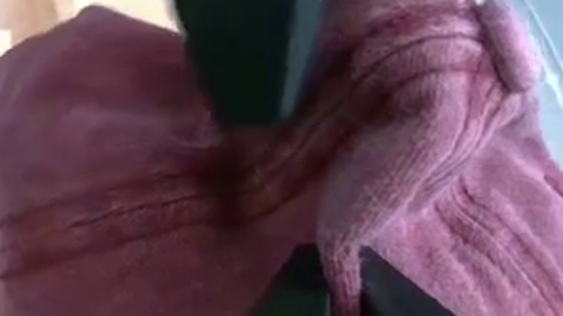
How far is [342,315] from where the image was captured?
86mm

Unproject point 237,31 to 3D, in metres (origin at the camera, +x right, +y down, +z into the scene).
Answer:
(-0.006, -0.017, 0.085)

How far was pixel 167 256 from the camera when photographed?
110 mm

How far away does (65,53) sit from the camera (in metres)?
0.125

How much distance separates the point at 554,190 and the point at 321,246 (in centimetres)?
5.8

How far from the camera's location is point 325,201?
0.333 ft

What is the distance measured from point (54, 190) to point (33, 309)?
22 mm

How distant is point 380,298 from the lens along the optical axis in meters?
0.082

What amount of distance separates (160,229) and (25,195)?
26mm

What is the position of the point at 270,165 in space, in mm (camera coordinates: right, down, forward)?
(-2, 1, 111)

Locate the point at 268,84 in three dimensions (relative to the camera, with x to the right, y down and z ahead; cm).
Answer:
(-0.2, -1.0, 8.6)

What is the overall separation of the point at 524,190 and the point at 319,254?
0.157 ft

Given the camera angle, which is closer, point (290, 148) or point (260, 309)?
point (260, 309)

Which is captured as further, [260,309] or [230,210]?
[230,210]

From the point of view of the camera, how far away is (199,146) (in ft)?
0.380

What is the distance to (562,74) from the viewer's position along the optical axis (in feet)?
5.977

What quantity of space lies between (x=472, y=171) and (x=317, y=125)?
31mm

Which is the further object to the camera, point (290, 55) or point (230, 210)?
point (230, 210)

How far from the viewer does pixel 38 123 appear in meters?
0.118

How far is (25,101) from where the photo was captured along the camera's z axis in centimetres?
12.0

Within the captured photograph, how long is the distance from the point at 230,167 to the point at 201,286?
2.2cm
